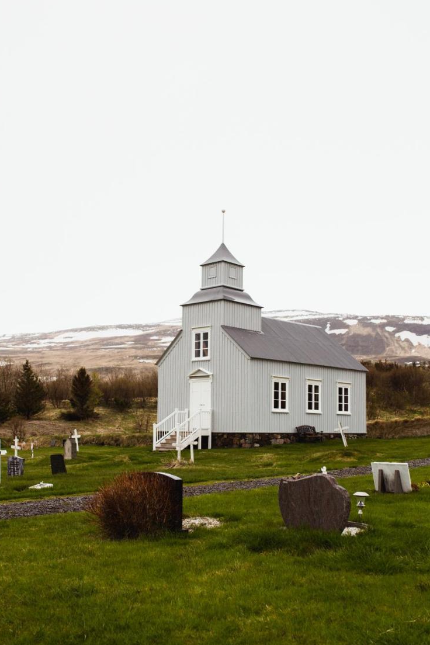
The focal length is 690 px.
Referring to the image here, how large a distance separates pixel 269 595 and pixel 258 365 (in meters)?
26.0

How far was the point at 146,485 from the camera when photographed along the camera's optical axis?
10.0 metres

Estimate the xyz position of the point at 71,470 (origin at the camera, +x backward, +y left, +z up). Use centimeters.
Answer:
(-2243, 467, -481)

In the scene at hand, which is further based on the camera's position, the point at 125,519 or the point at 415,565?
the point at 125,519

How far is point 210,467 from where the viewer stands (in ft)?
74.9

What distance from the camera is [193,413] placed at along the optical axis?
33814mm

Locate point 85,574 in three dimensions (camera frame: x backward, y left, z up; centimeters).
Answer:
(-788, 148, -288)

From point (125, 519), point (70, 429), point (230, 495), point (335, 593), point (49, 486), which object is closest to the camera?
point (335, 593)

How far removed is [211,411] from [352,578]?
25.9 metres

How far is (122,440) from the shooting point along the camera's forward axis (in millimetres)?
35783

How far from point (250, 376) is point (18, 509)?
19.5 meters

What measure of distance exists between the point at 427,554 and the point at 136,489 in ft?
13.4

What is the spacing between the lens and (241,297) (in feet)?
117

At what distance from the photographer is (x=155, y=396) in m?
53.5

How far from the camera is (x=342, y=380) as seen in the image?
3850 cm

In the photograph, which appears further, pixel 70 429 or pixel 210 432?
pixel 70 429

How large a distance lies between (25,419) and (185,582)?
128 feet

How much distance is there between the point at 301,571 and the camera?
25.2 feet

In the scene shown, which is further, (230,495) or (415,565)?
(230,495)

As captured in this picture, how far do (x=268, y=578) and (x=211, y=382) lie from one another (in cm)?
2615

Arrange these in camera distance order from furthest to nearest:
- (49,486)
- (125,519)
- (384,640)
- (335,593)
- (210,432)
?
(210,432)
(49,486)
(125,519)
(335,593)
(384,640)

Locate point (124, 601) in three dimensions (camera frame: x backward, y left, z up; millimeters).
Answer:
(-6827, 903, -2774)

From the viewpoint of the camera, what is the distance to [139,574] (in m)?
7.79
